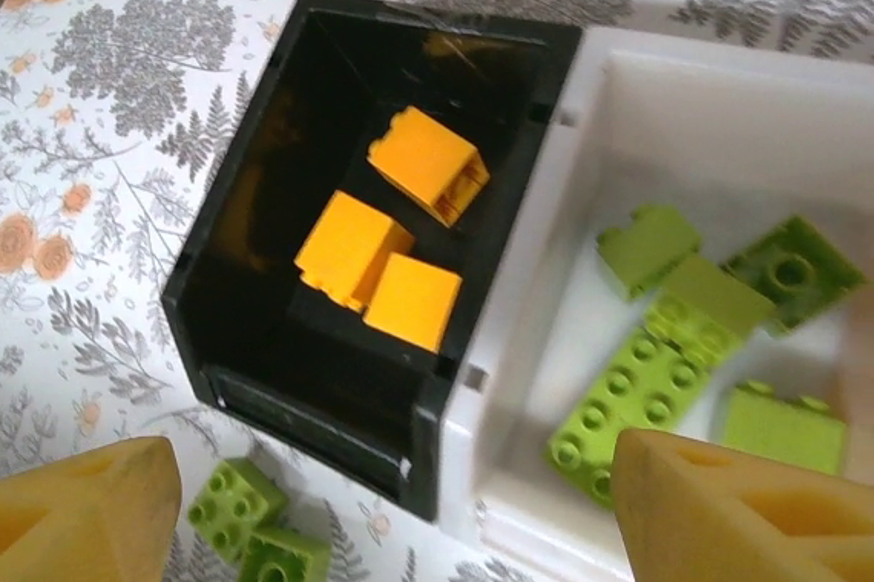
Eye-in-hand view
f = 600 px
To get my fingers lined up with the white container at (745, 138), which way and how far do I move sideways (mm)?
Should be 126 mm right.
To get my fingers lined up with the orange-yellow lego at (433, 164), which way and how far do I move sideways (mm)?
Should be 19 mm right.
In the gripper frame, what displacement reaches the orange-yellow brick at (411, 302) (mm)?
It's 9 mm right, 56 mm down and 138 mm forward.
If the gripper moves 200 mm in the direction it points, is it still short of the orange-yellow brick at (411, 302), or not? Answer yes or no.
No.
